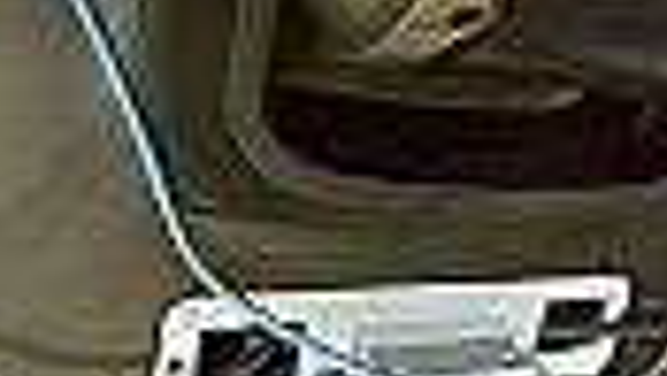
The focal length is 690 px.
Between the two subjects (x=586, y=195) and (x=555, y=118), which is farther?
(x=555, y=118)

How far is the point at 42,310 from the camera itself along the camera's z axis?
22.2cm

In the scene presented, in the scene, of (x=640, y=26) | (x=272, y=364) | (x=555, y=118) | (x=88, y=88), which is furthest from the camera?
(x=555, y=118)

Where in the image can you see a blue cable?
(111, 80)

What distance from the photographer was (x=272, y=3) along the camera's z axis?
18.2 cm

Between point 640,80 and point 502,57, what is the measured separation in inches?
1.92

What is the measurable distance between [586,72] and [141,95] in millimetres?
128

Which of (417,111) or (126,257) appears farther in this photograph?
(417,111)

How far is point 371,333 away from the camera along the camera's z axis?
0.896ft

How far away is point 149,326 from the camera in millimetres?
239

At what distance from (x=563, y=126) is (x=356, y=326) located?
13.1 cm

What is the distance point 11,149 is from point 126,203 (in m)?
0.037

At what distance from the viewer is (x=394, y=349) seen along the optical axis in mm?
275

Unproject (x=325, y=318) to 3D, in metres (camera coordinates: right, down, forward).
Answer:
(-0.003, 0.050, 0.264)

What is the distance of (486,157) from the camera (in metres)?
0.265

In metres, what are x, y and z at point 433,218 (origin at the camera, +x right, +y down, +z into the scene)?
(0.038, 0.012, 0.262)

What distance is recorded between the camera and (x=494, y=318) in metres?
0.298

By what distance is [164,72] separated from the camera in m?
0.204
